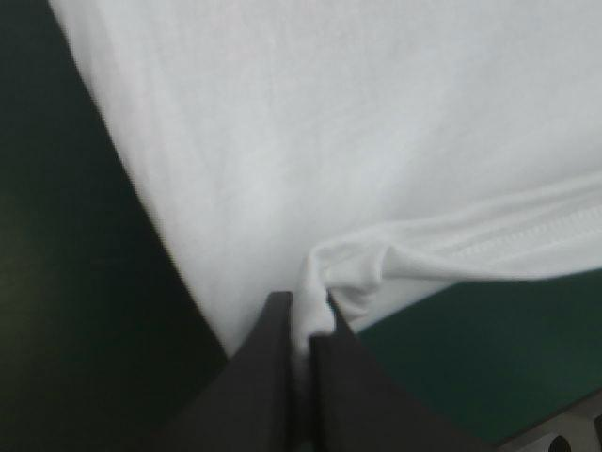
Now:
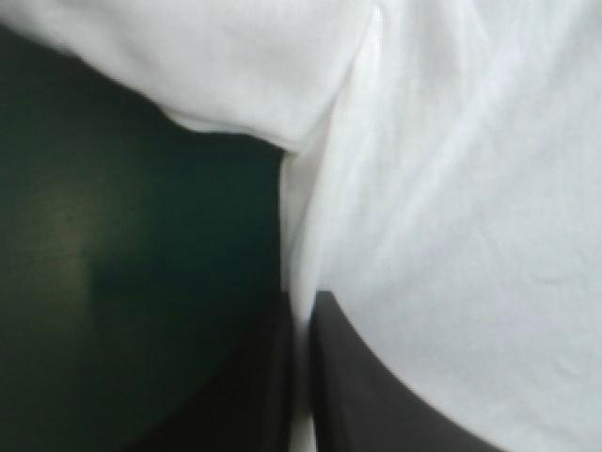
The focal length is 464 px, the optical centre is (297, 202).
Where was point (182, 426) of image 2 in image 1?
on the gripper
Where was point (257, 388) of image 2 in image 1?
on the gripper
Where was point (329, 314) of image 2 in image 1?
on the gripper
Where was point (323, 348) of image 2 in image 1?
on the gripper
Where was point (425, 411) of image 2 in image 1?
on the gripper
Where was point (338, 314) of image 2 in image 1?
on the gripper
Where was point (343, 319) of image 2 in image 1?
on the gripper
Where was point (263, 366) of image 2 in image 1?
on the gripper
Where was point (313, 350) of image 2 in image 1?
on the gripper
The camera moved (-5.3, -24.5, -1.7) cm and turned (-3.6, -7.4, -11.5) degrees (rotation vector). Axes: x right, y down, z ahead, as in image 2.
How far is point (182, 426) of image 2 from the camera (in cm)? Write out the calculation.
Same point in image 1: it moves with the camera, so can't triangulate
Estimated depth ≈ 6.5 cm
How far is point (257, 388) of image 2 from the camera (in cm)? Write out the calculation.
Same point in image 1: it moves with the camera, so can't triangulate
Estimated depth ≈ 7.5 cm
